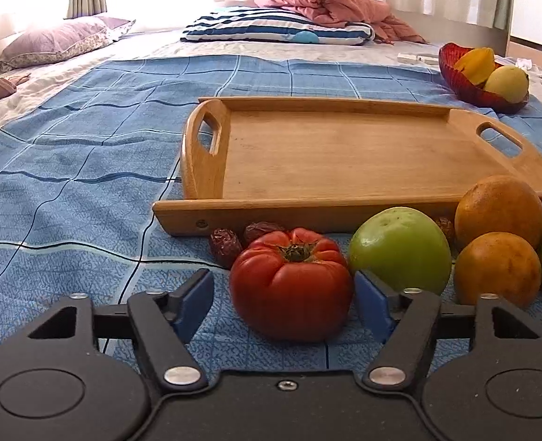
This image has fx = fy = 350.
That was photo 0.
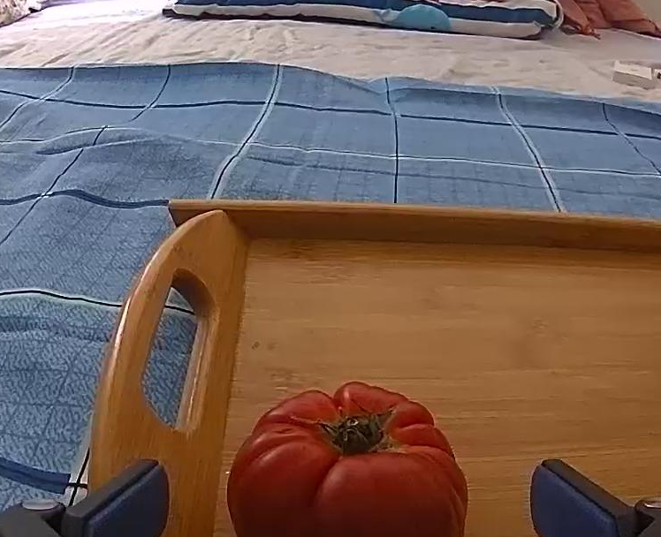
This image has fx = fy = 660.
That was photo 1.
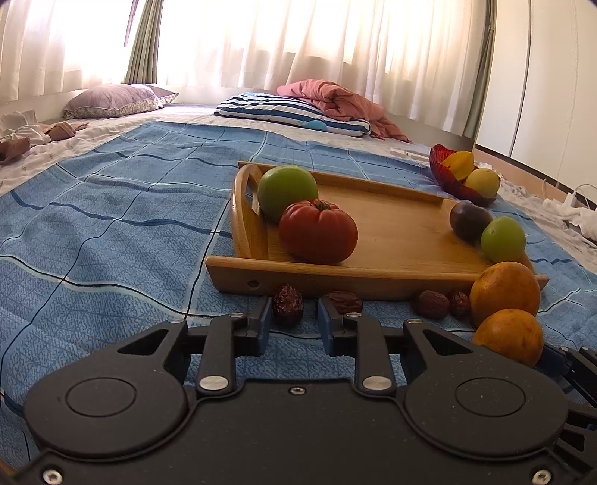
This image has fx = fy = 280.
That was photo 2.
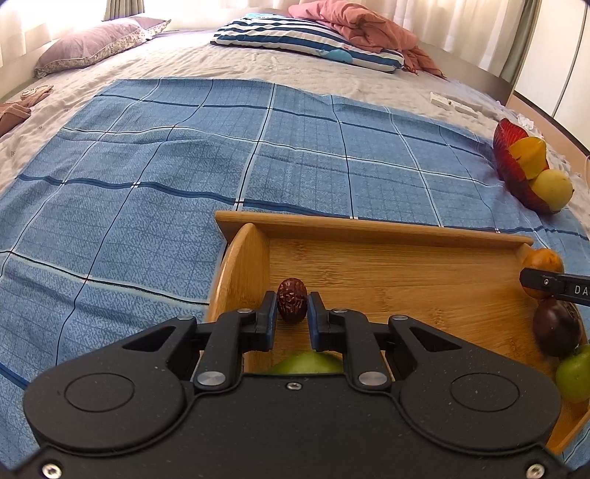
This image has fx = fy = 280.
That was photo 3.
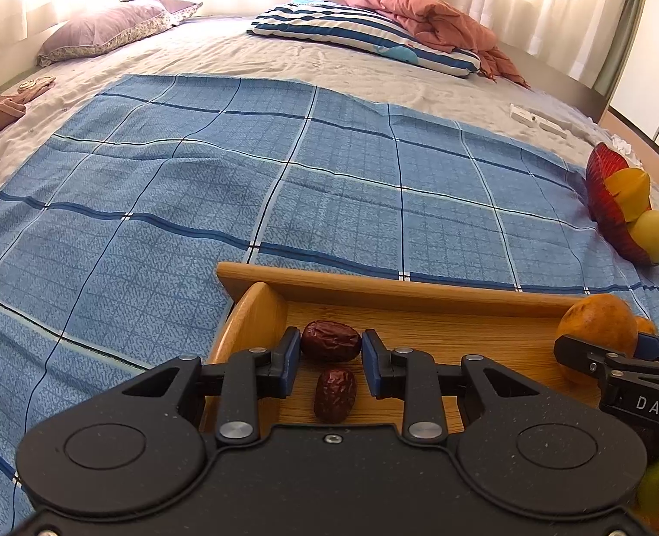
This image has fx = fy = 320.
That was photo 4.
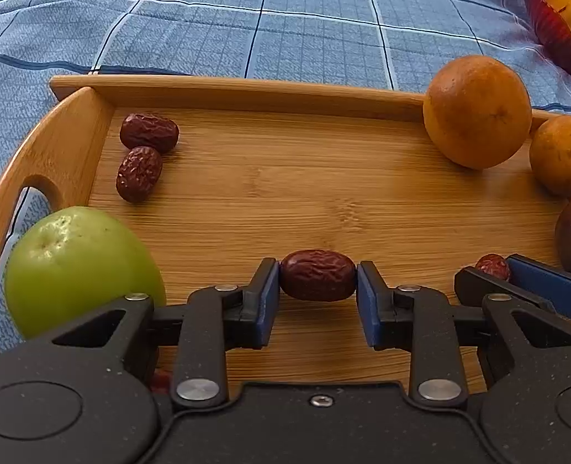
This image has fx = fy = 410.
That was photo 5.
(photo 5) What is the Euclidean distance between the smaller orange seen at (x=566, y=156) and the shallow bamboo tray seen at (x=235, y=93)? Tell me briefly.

They're about 20.3 centimetres apart.

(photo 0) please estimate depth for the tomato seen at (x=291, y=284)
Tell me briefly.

15.1 centimetres from the camera.

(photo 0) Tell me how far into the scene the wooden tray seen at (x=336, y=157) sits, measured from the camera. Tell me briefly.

About 32.3 centimetres from the camera.

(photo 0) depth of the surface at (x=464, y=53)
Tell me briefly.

That's 61.0 centimetres.

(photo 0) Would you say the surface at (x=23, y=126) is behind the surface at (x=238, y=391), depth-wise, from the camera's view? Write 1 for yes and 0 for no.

1

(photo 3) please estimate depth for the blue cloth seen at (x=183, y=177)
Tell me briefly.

25.4 centimetres, roughly.

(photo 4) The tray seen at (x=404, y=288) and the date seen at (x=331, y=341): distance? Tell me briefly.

About 6.0 centimetres, straight-line.

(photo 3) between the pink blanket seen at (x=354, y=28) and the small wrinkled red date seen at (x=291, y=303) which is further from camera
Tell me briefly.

The pink blanket is more distant.

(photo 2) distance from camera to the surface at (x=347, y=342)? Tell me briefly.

Around 9.6 centimetres.

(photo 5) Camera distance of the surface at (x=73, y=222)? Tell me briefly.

About 12.0 centimetres from the camera.

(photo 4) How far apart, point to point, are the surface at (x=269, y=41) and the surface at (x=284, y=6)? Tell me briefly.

roughly 23.4 centimetres

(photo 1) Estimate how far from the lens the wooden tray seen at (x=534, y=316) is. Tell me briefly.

Around 28.4 centimetres.

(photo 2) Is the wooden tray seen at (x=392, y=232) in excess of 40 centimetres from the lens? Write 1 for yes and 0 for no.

0

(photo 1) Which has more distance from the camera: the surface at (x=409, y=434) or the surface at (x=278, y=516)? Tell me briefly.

Probably the surface at (x=409, y=434).

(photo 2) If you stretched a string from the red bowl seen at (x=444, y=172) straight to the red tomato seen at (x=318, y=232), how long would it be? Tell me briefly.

About 52.4 centimetres apart.

